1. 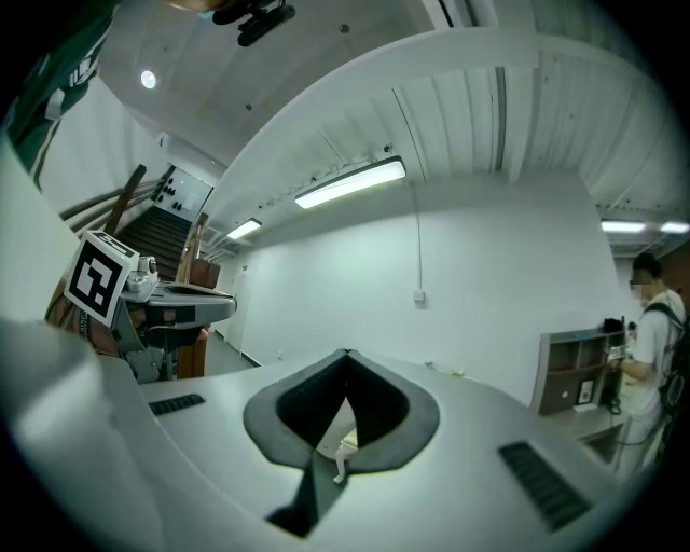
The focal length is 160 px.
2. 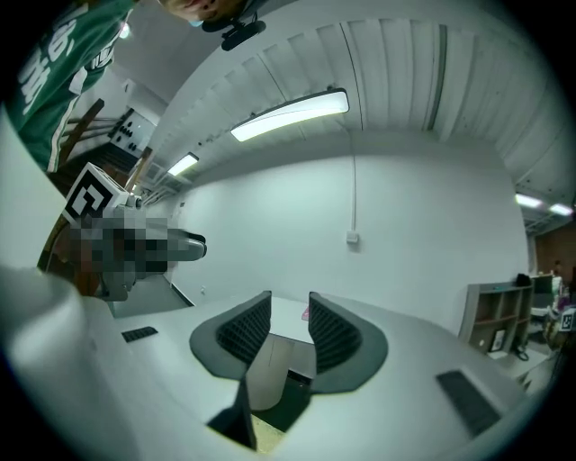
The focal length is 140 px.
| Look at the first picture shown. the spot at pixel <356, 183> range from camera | 128 cm |
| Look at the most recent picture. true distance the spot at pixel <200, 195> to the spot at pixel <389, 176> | 290 cm |
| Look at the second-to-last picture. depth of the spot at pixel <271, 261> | 268 cm |
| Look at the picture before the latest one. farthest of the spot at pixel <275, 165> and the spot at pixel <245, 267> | the spot at pixel <245, 267> |
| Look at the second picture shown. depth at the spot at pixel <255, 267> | 130 cm |
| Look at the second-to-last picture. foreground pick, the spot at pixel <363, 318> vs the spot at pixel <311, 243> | the spot at pixel <363, 318> |
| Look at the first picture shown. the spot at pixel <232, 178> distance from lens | 151 cm |
